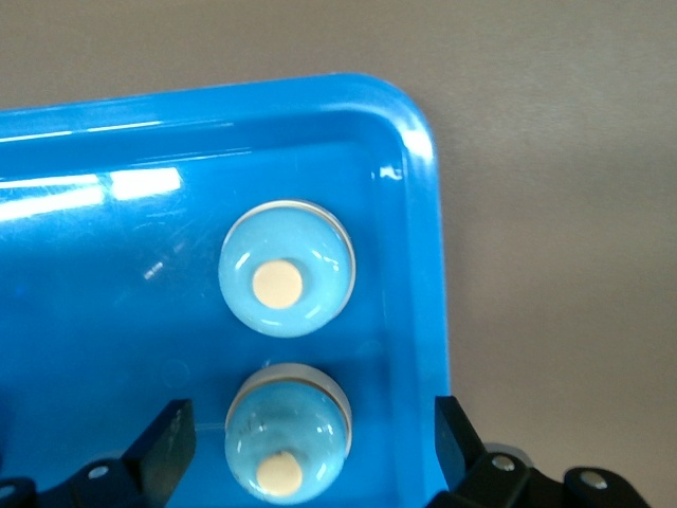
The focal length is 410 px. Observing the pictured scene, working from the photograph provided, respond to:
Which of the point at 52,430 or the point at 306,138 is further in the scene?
the point at 52,430

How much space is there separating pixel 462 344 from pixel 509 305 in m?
0.03

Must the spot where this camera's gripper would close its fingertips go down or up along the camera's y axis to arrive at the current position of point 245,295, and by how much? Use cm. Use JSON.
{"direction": "up", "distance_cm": 4.3}

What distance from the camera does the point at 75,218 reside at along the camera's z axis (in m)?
0.20

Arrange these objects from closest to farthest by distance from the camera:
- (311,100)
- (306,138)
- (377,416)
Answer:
(311,100), (306,138), (377,416)

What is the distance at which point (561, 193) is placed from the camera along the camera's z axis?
0.20 m

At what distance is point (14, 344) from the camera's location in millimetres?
214

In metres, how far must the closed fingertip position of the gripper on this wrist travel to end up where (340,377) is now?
0.05

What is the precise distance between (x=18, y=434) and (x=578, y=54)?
13.63 inches

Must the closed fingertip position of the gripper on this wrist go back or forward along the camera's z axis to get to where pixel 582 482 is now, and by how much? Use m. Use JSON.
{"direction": "back", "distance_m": 0.069}

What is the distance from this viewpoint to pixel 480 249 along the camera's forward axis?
0.20m

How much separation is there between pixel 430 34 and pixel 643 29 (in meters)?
0.10

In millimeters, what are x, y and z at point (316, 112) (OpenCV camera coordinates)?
(-10, -57, 164)

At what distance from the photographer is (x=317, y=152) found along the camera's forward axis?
194 mm

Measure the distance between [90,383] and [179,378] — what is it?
49 mm

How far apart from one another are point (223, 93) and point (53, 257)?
128 millimetres

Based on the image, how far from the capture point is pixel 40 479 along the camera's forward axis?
0.746ft

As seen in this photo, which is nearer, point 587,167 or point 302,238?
point 302,238

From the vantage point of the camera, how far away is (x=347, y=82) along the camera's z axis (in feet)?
0.53

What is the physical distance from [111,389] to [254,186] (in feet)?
0.44

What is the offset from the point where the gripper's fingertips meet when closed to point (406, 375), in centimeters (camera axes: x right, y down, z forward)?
(4.2, -0.4, 2.9)

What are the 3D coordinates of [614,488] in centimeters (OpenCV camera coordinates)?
(6.2, 5.3, 9.2)

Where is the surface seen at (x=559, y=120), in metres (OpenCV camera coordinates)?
(0.103, -0.064, 0.192)

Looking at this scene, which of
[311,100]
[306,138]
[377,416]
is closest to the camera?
[311,100]

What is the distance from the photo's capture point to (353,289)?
0.672 ft

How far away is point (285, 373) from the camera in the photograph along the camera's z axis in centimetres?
20.4
